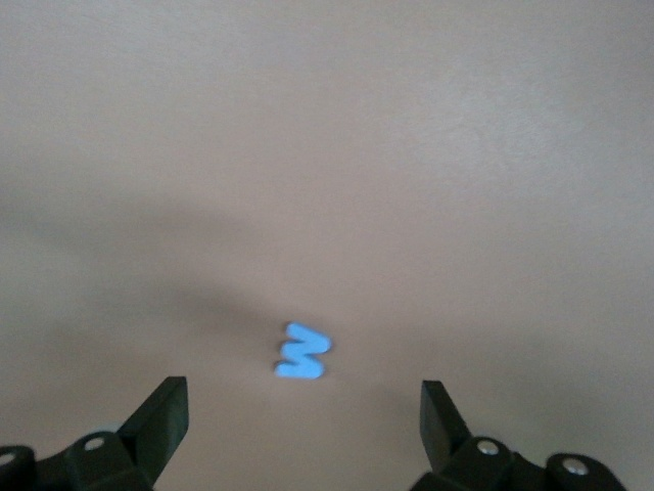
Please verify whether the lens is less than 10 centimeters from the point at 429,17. No.
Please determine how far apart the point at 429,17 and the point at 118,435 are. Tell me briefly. ~26.4 centimeters
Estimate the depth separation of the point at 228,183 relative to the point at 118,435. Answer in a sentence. That's about 14.4 centimeters.
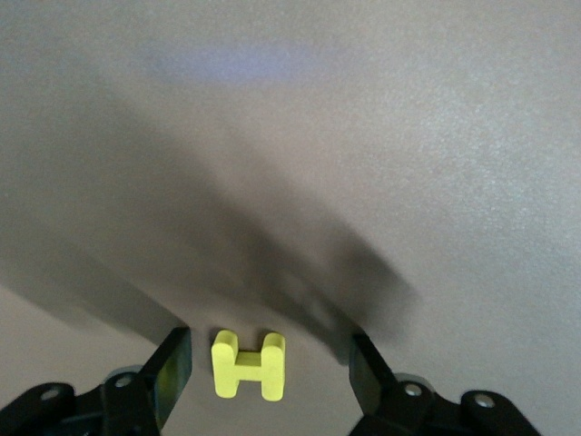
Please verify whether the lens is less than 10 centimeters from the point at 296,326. No.
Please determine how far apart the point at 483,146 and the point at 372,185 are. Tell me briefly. ~3.6 centimeters
